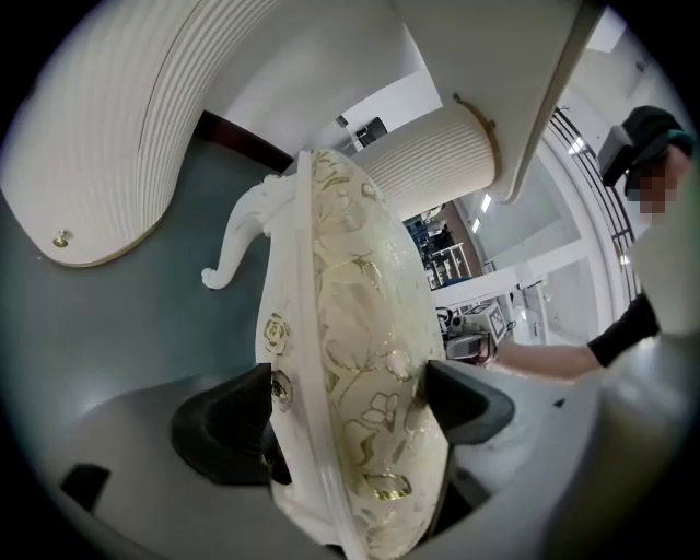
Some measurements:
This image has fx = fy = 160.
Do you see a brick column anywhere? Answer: no
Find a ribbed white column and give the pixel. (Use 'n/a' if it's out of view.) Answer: (433,159)
